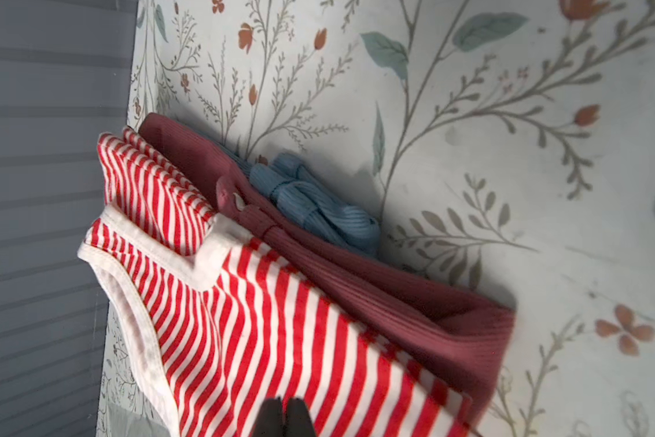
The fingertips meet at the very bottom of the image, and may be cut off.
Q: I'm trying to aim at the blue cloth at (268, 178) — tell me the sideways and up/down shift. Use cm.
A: 1.2 cm to the left / 0.9 cm up
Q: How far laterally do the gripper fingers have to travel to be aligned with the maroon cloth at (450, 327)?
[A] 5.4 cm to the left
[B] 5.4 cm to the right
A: [B] 5.4 cm to the right
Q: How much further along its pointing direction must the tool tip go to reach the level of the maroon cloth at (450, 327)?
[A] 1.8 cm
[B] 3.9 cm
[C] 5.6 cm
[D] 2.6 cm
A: [B] 3.9 cm
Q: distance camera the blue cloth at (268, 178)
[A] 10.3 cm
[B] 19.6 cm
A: [B] 19.6 cm
